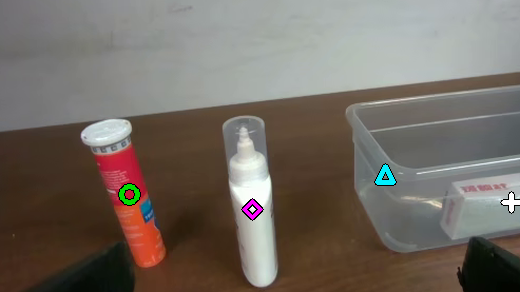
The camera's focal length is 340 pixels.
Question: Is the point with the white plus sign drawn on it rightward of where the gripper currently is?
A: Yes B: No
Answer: A

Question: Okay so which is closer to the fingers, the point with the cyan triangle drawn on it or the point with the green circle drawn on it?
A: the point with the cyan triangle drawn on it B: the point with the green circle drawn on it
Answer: A

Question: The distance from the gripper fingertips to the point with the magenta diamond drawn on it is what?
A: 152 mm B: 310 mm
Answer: A

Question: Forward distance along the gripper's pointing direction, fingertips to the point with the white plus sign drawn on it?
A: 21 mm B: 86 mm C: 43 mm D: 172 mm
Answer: D

